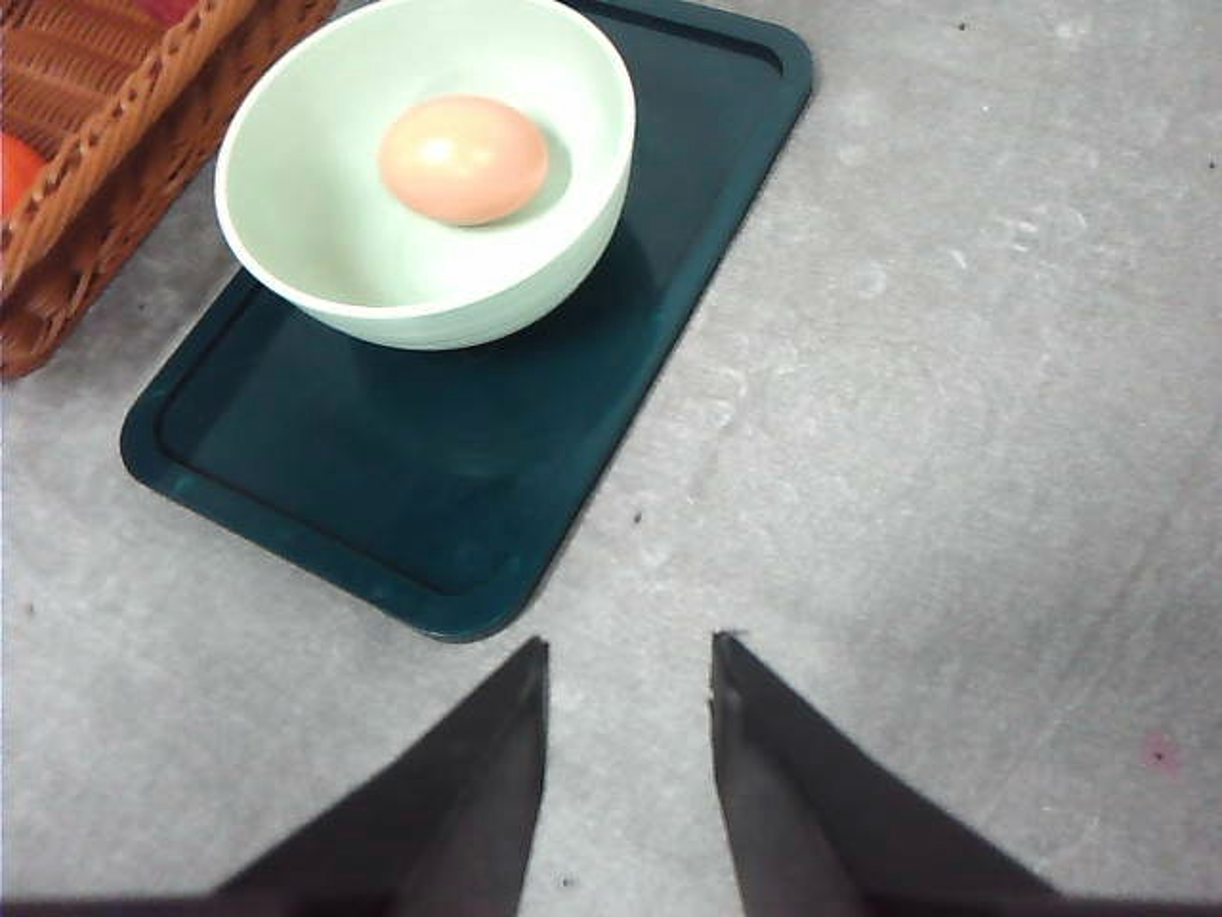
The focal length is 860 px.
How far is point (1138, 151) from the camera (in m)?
0.312
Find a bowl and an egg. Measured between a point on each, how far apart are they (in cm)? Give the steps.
Bowl: pixel (312, 220), depth: about 29.4 cm
Egg: pixel (464, 157), depth: about 28.8 cm
Offset in the image plane: about 5.6 cm
Depth offset = 29.4 - 28.8 = 0.6 cm
Total distance = sqrt(offset in the image plane^2 + depth offset^2) = sqrt(5.6^2 + 0.6^2) = 5.6 cm
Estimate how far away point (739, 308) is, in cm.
30.5
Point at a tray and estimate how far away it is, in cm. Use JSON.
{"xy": [422, 478], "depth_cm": 28.8}
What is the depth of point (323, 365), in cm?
31.1
